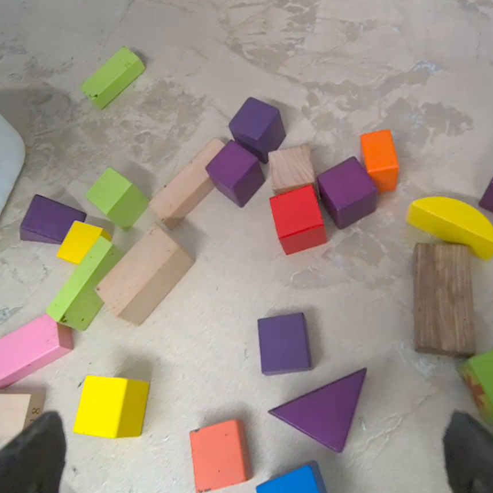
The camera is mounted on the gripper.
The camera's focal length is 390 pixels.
Would the purple cube located at (x=282, y=345) be narrow enough for fingers opened to 1.6 centimetres?
Answer:
nope
As the camera sees it, how much left or right, up or down, and forward or back does the purple cube located at (x=282, y=345) need to travel to get to the purple wedge located at (x=325, y=408)?
Answer:
2.0 centimetres to the right / 2.1 centimetres down / 3.2 centimetres back
